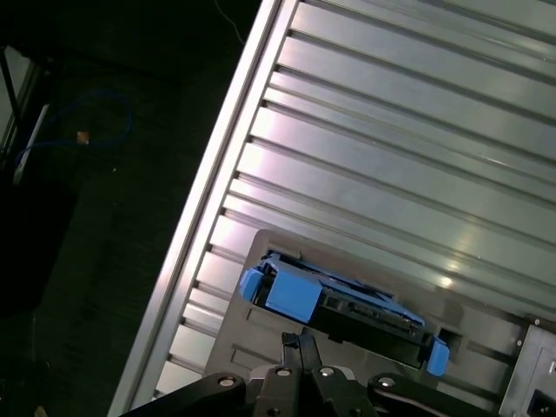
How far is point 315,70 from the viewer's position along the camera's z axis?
355 mm

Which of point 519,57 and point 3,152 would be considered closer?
point 519,57

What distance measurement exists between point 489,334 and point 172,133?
43.53 inches

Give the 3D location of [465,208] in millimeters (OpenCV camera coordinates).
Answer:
(188, -4, 343)

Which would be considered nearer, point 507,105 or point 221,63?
point 507,105

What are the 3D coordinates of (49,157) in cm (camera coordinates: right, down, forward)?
(-81.7, -19.6, 121.2)

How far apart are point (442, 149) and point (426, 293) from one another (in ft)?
0.47

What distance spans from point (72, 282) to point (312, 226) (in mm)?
1148

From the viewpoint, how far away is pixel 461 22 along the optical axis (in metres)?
0.35

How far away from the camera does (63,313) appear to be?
1185mm

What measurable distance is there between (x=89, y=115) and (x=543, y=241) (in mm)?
1334

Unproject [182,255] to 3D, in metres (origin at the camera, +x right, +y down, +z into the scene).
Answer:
(-0.099, 0.045, 0.357)

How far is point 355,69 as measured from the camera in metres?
0.35

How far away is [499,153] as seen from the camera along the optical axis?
0.34 meters

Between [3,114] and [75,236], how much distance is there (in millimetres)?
450

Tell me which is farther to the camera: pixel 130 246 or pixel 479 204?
pixel 130 246

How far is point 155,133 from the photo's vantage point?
3.927ft

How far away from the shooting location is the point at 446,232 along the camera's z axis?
1.125ft

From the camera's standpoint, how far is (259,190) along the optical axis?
0.35 meters

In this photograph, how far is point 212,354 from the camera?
340 millimetres

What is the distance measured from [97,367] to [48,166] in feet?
2.39
